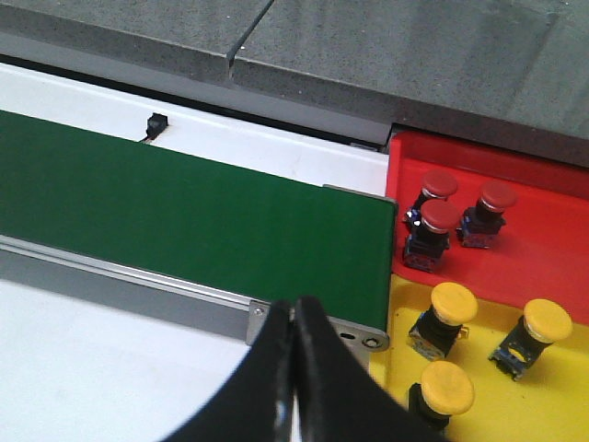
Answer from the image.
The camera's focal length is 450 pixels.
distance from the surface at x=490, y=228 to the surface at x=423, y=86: 0.203m
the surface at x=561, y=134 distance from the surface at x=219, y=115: 0.436m
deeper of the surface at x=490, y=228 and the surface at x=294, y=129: The surface at x=294, y=129
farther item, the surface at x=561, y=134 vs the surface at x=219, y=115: The surface at x=219, y=115
